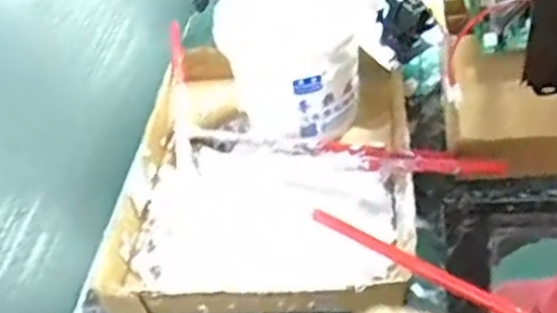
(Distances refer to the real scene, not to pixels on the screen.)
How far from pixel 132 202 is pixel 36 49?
0.866 metres

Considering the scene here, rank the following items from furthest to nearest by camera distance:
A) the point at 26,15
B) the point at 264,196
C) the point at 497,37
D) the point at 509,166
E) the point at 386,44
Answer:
the point at 26,15 > the point at 386,44 > the point at 264,196 > the point at 509,166 > the point at 497,37

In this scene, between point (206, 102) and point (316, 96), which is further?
point (206, 102)

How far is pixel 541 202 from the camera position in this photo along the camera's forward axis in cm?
57.4

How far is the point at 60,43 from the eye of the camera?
1384mm

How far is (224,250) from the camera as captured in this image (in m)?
0.594

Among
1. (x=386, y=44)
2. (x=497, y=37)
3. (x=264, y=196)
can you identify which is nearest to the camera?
(x=497, y=37)

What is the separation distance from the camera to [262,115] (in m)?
0.658

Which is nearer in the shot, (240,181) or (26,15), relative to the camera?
(240,181)

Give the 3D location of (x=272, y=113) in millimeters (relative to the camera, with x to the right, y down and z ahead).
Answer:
(-6, -39, 650)

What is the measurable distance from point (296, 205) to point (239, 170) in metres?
0.070

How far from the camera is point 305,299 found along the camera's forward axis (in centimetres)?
50.6

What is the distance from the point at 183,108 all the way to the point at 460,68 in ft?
1.010

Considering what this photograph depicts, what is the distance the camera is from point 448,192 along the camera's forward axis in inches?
23.28

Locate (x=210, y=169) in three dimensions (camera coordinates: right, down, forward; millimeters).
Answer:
(-62, 12, 654)

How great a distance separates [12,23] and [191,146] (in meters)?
0.853

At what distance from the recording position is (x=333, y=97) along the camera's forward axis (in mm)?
635

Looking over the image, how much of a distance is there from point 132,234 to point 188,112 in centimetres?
15.6

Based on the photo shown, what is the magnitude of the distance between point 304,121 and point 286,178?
53 mm

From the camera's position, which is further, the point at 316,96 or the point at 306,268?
the point at 316,96

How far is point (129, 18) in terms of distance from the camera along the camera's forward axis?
54.37 inches

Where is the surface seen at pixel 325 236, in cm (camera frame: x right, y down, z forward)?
(3.8, 6.5, 57.9)

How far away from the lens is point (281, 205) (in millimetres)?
611
